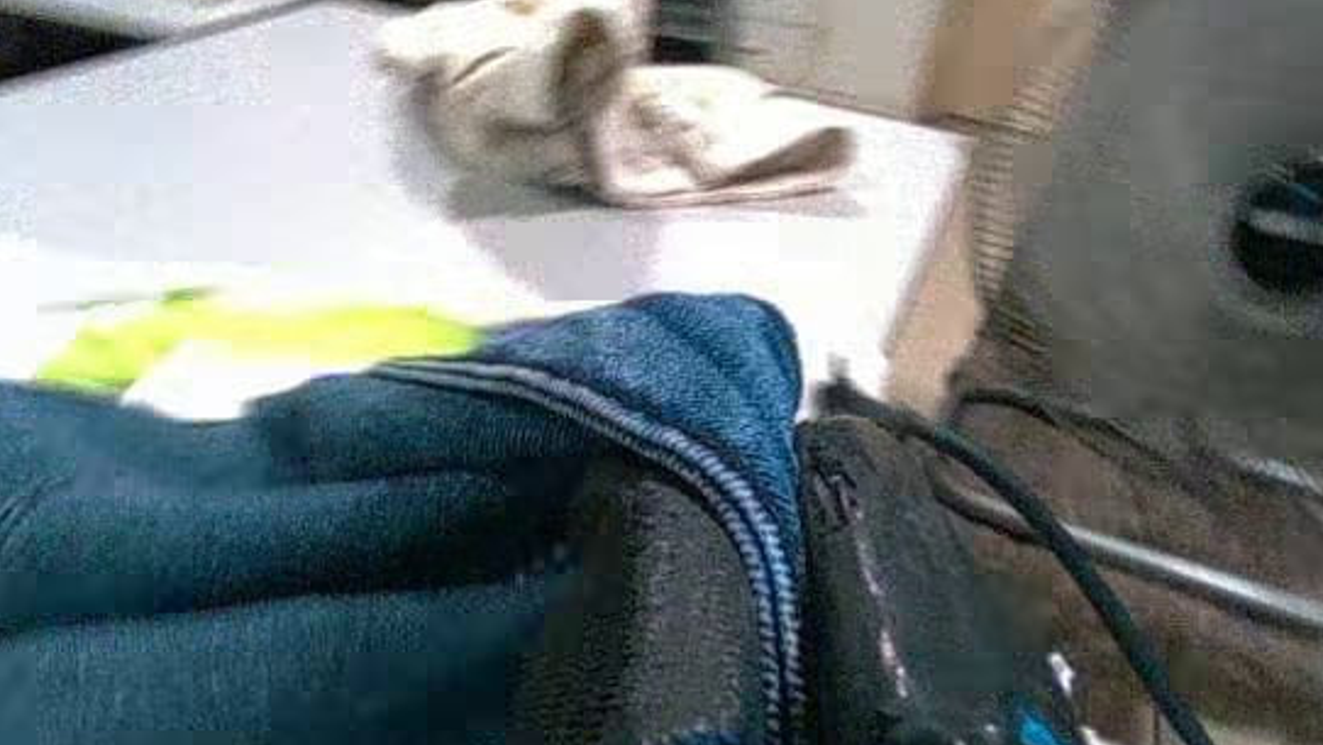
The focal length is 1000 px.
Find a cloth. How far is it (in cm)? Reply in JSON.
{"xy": [533, 86], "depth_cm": 57.3}
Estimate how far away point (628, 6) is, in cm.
56.6
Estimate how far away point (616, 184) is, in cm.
68.3
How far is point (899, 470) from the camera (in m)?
0.079
